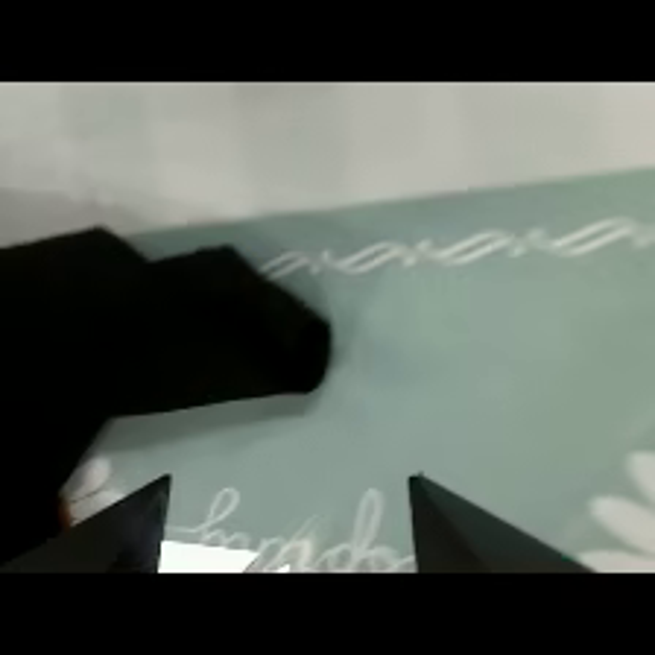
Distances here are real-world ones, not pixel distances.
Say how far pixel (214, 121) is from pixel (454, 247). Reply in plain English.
Roughly 10.1 cm.
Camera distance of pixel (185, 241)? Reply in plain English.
Approximately 26.7 cm.
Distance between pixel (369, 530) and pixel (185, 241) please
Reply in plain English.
It's about 13.5 cm.
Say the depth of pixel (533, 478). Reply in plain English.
I'd say 22.6 cm.
